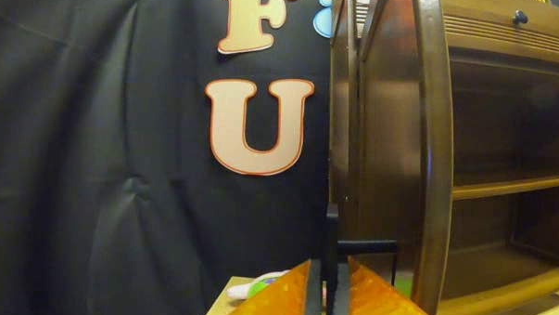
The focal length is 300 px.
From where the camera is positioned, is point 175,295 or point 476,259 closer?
point 476,259

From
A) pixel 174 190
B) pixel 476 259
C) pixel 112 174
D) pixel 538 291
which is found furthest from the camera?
pixel 174 190

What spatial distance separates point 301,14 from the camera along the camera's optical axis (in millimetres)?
877

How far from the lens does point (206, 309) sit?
101.9cm

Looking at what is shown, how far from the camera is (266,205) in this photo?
0.968 m

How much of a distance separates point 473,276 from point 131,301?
97.2 cm

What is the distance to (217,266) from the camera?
1039 mm

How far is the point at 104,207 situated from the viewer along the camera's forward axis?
0.762 m

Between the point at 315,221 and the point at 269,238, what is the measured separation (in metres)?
0.174

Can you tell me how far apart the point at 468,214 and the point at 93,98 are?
1.174m

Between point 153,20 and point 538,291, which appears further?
point 153,20

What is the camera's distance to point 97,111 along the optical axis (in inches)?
30.46

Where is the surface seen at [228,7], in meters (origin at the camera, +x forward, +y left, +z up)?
(0.917, 0.202, 0.586)

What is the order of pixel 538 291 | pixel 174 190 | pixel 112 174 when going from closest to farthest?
pixel 538 291 → pixel 112 174 → pixel 174 190

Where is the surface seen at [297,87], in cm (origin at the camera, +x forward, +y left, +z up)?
(88.2, -5.1, 24.0)

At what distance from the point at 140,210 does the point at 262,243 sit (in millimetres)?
430

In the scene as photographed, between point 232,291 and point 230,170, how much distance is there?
44.6 cm

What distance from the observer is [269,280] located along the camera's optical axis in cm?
60.2

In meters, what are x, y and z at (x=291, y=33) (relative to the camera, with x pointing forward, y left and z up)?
(0.883, -0.028, 0.450)

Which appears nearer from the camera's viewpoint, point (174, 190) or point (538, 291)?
point (538, 291)

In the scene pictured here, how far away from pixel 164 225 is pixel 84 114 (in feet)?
1.599

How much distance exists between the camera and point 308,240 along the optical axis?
0.980 metres

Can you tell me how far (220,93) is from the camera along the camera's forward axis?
92.0 cm
